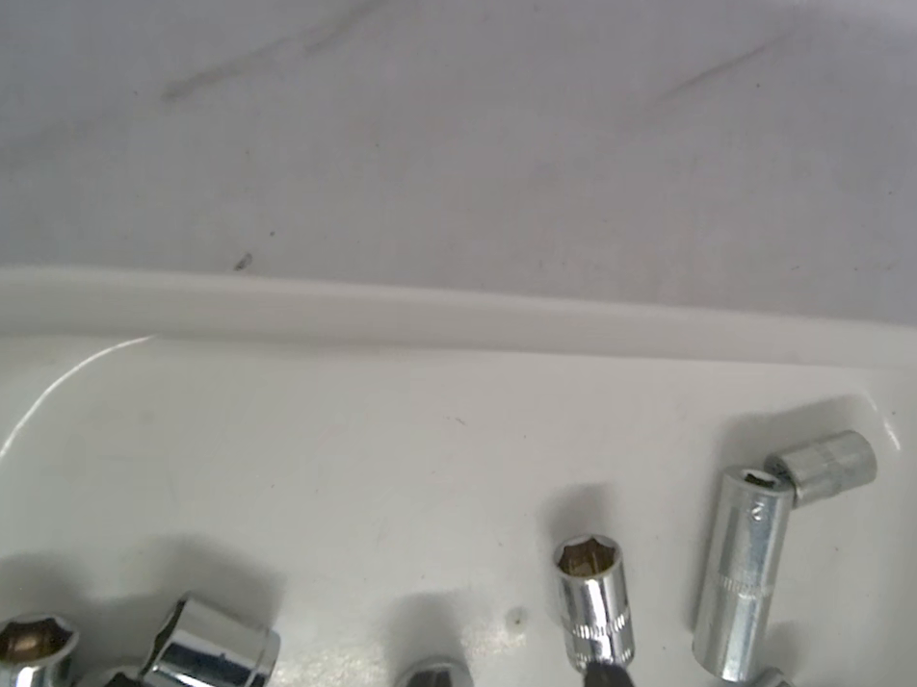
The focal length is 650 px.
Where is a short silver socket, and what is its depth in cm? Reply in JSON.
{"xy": [212, 663], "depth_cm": 12.7}
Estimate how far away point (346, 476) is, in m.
0.135
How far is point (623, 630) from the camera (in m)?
0.147
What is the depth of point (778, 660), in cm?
18.2
